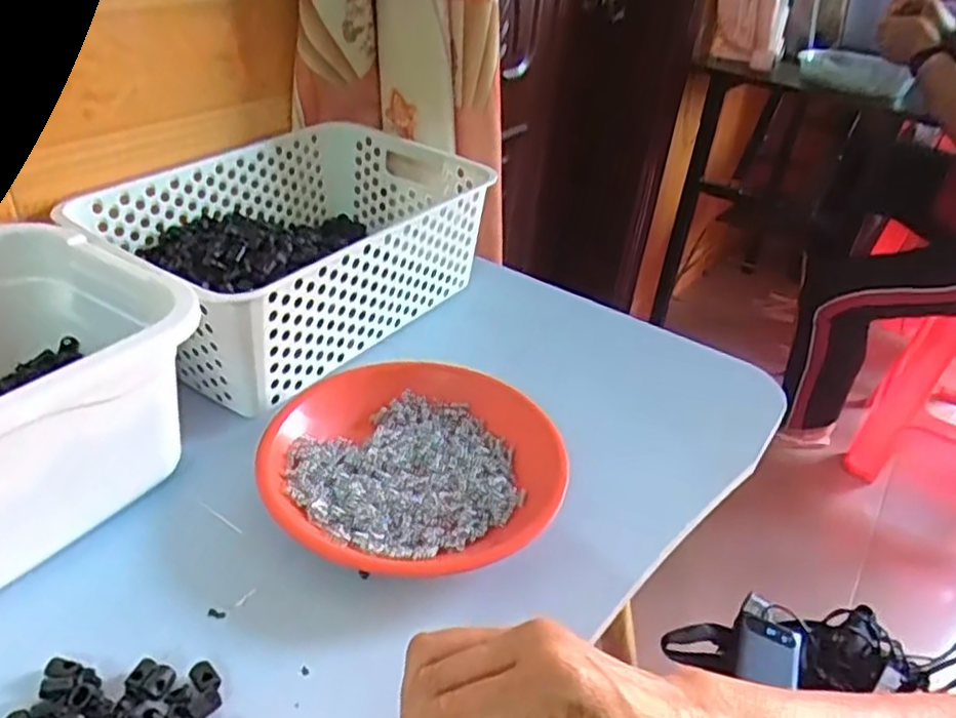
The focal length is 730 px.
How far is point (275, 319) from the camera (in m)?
0.57
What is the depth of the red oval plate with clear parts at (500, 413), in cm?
48.6
